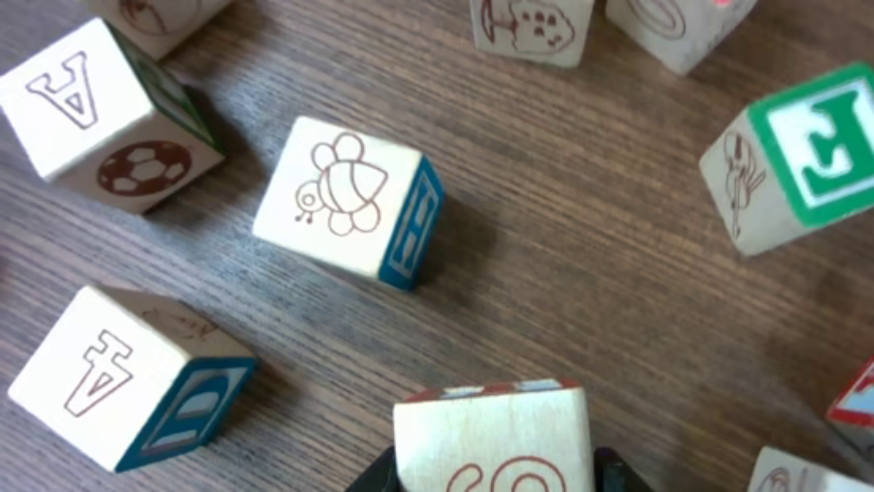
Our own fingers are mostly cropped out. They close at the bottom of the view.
Moving straight along its axis, the tool tip reaches the level of the Z-marked cube @ (132, 378) after 1.9 cm.
Aiming the tool tip at the Z-marked cube @ (132, 378) without moving forward requires 8.0 cm left and 0.6 cm up.
